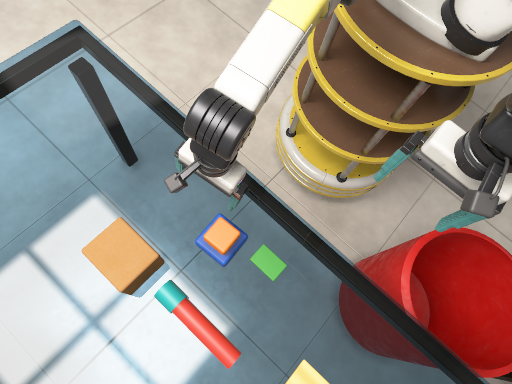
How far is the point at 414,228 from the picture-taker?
1645mm

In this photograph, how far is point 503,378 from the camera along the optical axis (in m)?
1.231

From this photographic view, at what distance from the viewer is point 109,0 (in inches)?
76.00

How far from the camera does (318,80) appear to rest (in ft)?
3.502

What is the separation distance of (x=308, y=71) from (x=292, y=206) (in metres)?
0.611

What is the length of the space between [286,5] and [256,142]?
1.263 m

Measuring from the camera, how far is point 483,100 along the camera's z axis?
1.980 metres

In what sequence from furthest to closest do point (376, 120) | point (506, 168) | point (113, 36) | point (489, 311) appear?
point (113, 36) > point (489, 311) > point (376, 120) > point (506, 168)

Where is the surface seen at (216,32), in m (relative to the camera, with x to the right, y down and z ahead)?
(-0.226, -0.912, 1.936)

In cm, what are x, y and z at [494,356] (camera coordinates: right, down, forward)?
(72.6, 50.0, 103.0)

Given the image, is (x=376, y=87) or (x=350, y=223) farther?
(x=350, y=223)

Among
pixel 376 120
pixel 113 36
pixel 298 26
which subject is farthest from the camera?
pixel 113 36

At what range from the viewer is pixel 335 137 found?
1256 mm

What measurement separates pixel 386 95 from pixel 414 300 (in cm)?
95.5

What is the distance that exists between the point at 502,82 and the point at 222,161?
2.275m

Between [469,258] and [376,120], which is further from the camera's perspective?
[469,258]

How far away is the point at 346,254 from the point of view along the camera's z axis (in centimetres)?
156.1

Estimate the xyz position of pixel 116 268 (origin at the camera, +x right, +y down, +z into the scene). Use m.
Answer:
(-0.272, 0.149, 0.660)

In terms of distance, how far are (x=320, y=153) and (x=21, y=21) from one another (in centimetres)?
173.9

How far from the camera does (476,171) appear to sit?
0.381 metres

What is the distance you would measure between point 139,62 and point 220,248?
146.3 centimetres

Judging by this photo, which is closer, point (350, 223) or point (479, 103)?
point (350, 223)

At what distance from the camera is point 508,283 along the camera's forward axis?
1089mm
